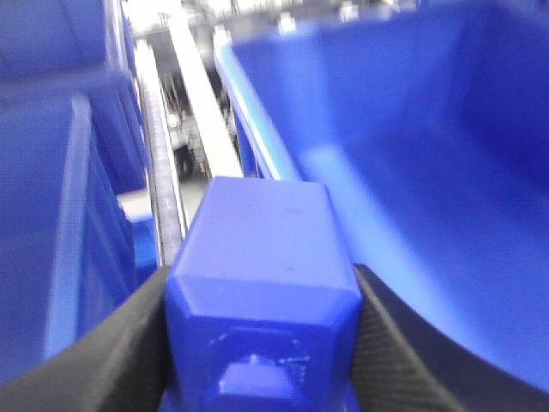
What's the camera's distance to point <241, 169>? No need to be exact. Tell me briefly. It's roughly 55 centimetres from the lens.
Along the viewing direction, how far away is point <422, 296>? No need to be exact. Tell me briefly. The depth is 41 centimetres.
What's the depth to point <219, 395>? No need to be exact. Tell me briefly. Around 8 centimetres.
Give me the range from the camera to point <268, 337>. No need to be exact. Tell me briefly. Around 8 centimetres.
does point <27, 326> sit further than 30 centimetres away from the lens yes
